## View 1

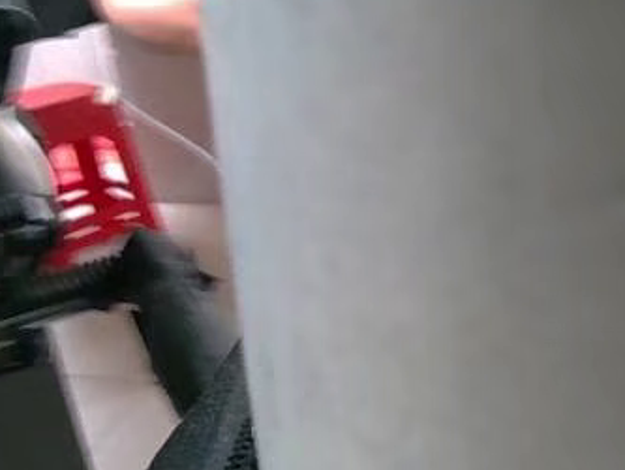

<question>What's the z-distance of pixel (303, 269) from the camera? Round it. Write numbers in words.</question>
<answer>six centimetres</answer>
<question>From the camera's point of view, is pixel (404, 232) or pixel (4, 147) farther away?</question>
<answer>pixel (4, 147)</answer>
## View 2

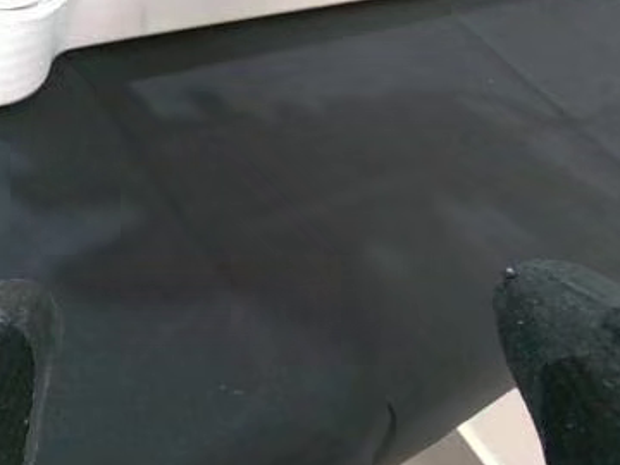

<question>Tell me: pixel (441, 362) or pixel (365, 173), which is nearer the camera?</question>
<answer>pixel (441, 362)</answer>
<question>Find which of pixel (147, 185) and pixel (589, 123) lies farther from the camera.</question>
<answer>pixel (589, 123)</answer>
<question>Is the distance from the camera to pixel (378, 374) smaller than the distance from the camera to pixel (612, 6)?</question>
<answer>yes</answer>
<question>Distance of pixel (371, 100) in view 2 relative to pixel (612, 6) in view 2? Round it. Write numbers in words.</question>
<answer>thirty centimetres</answer>
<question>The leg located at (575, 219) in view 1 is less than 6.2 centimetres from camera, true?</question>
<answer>yes</answer>
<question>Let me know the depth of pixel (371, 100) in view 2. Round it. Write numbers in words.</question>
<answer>thirty-four centimetres</answer>
